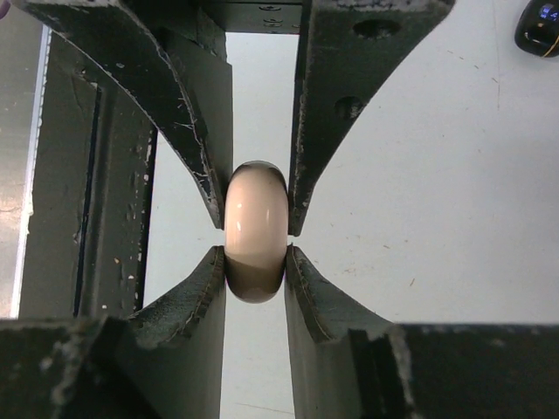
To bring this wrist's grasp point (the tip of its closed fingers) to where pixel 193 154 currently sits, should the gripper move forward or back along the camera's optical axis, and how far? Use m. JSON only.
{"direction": "back", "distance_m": 0.031}

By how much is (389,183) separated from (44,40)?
372mm

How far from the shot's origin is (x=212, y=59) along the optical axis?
0.117 metres

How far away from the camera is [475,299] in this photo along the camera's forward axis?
32.8 centimetres

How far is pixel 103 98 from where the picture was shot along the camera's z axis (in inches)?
14.19

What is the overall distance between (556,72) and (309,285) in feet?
1.183

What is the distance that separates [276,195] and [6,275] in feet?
1.173

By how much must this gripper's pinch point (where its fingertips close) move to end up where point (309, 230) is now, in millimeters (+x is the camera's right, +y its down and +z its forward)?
(36, 1, 192)

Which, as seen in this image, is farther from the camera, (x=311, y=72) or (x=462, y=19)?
(x=462, y=19)

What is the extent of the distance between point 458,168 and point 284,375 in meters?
0.239

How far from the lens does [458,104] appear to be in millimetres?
342

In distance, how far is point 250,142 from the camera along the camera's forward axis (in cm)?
35.1

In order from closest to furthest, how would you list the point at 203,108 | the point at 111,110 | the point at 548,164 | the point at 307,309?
the point at 307,309 < the point at 203,108 < the point at 548,164 < the point at 111,110

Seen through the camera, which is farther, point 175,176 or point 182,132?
point 175,176

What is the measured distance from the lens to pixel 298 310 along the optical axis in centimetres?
9.8

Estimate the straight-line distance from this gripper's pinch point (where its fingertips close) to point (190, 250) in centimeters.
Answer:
21.2

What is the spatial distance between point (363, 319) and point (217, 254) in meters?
0.064

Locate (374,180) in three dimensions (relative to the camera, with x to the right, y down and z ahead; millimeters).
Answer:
(84, -26, 341)

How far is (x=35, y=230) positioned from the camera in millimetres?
353

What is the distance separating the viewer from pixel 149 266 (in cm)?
34.8

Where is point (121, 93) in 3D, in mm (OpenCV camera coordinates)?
(-155, -114, 360)

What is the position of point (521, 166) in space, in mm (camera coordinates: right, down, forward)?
(209, -37, 334)

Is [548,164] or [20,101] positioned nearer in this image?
[548,164]

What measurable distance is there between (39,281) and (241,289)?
31.1 cm

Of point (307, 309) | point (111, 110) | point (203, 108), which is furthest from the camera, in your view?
point (111, 110)

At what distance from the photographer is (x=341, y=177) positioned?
13.51 inches

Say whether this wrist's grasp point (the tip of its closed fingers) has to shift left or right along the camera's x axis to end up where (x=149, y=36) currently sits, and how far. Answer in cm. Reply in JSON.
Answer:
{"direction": "left", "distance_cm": 1.7}
